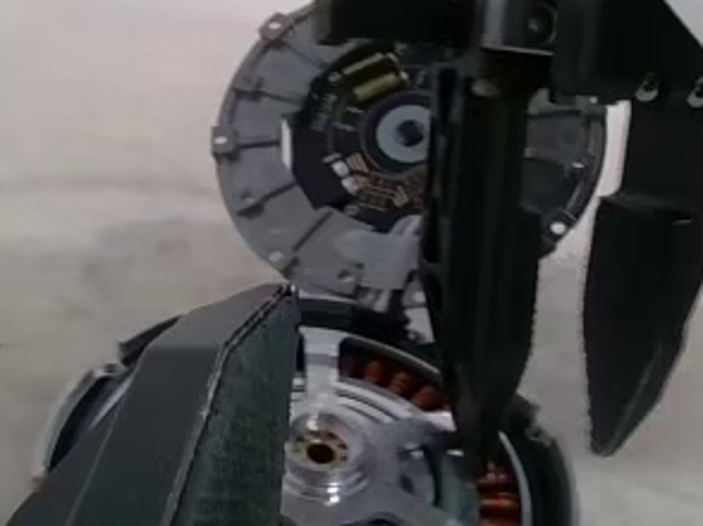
<question>What's the depth to the lid at (340,142)?
[a] 20.3 cm [b] 10.3 cm</question>
<answer>[a]</answer>
<question>Given the surface at (17,223) and the surface at (252,96), return the one closer to the camera.
[a] the surface at (252,96) [b] the surface at (17,223)</question>
<answer>[a]</answer>
<question>the depth at the surface at (218,474)?
[a] 7.3 cm [b] 12.8 cm</question>
<answer>[a]</answer>
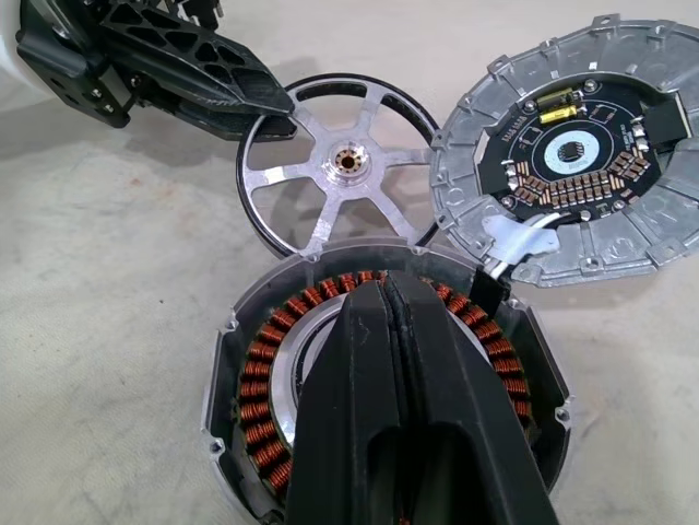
<question>What's the depth to the lid at (568,164)?
[a] 7.4 cm [b] 12.9 cm [c] 4.3 cm</question>
<answer>[b]</answer>
<question>Given the surface at (384,329) and the surface at (289,432), return the one closer to the camera.
[a] the surface at (289,432) [b] the surface at (384,329)</question>
<answer>[b]</answer>
<question>the depth at the surface at (635,371)?
[a] 24.0 cm [b] 7.6 cm [c] 42.6 cm [d] 13.5 cm</question>
<answer>[d]</answer>
